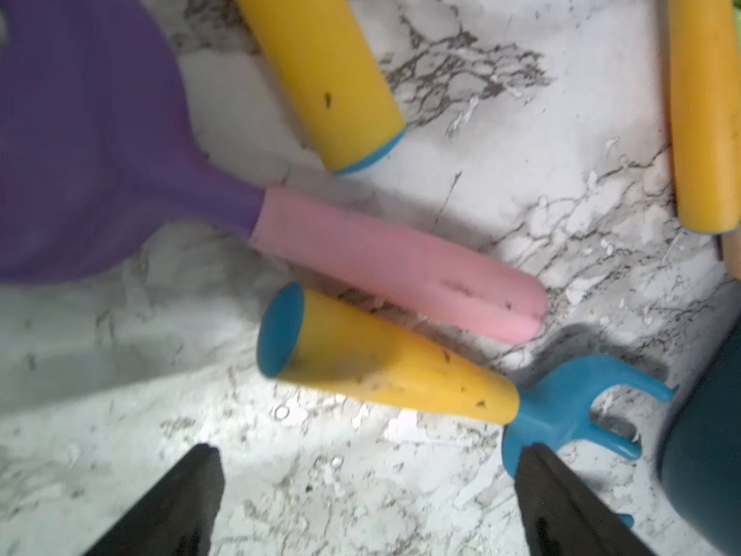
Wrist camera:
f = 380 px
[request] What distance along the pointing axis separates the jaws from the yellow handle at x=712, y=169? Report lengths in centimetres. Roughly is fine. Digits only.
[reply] 9
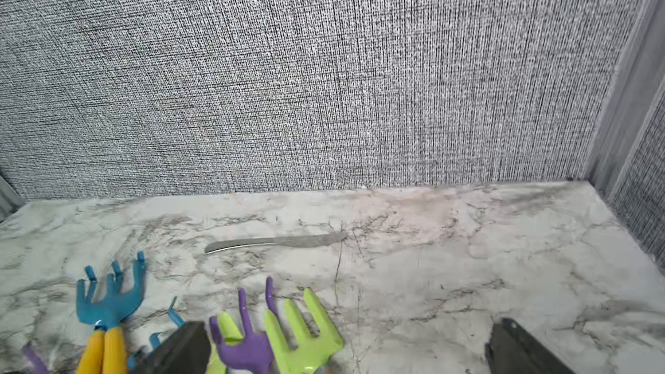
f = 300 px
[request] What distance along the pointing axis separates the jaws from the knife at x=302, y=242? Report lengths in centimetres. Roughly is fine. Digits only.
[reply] 31
